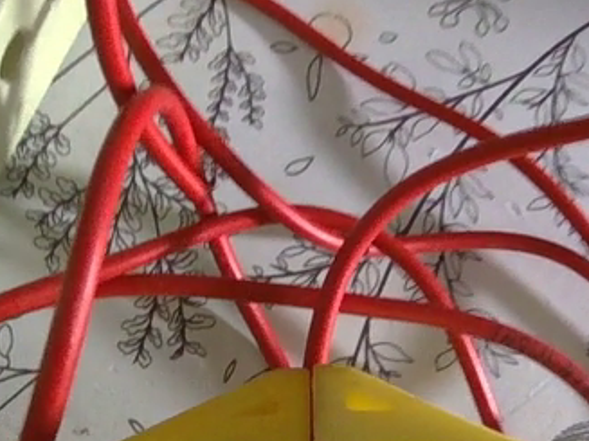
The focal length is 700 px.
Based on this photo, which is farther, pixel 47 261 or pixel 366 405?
pixel 47 261

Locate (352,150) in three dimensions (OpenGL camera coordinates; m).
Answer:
(0.011, 0.013, -0.129)

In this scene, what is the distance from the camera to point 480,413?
0.12 m

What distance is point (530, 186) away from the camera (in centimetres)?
13.1

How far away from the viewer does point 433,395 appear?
0.393ft

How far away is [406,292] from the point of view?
0.405 ft

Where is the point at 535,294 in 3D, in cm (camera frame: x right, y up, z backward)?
(4.3, -1.3, -12.6)

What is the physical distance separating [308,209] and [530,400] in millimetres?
49

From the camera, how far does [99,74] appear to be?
0.13 m

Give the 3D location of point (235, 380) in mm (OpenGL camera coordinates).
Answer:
(-10, -26, -117)

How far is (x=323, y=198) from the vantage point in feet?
0.41

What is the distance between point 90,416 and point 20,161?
45 millimetres

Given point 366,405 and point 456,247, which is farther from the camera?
point 456,247

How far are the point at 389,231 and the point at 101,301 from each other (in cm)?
5.1

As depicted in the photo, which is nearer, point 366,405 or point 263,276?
point 366,405

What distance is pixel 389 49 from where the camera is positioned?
0.442ft

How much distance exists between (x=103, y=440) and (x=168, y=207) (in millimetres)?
38

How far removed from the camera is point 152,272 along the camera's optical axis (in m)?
0.12

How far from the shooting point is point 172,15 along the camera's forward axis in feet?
0.43

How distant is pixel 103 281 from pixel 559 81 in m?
0.09

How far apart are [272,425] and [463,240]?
0.06 meters
